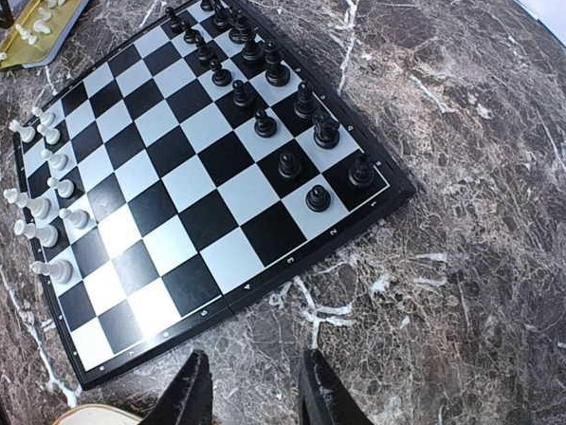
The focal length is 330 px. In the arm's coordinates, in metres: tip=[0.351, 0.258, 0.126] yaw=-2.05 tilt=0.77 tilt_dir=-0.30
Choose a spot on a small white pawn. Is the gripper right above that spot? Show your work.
Small white pawn: at (46, 234)
Going straight down, the gripper lands at: (286, 332)
Offset right in the image ≈ -0.189 m
Offset up in the image ≈ 0.065 m
Image right, in the arm's axes = (cos(yaw), sin(yaw)) = (cos(-2.05), sin(-2.05)) = (-0.461, -0.887)
Image up, in the arm's axes = (-sin(yaw), cos(yaw)) = (0.887, -0.461)
Move = offset right × image right + offset up × image up = -0.189 × (-0.461, -0.887) + 0.065 × (0.887, -0.461) = (0.145, 0.138) m
Target = tip + move = (0.351, 0.258) + (0.145, 0.138) = (0.496, 0.396) m
Distance to move = √(0.145² + 0.138²) = 0.200 m
Lined up (within 0.02 m)? 0.200 ≥ 0.02, so no
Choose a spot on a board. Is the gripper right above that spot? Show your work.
Board: at (198, 228)
Going straight down, the gripper lands at: (286, 332)
Offset right in the image ≈ -0.056 m
Offset up in the image ≈ 0.069 m
Image right, in the arm's axes = (cos(yaw), sin(yaw)) = (cos(-2.05), sin(-2.05)) = (-0.461, -0.887)
Image up, in the arm's axes = (-sin(yaw), cos(yaw)) = (0.887, -0.461)
Move = offset right × image right + offset up × image up = -0.056 × (-0.461, -0.887) + 0.069 × (0.887, -0.461) = (0.087, 0.018) m
Target = tip + move = (0.351, 0.258) + (0.087, 0.018) = (0.438, 0.276) m
Distance to move = √(0.087² + 0.018²) = 0.089 m
Lined up (within 0.02 m)? 0.089 ≥ 0.02, so no
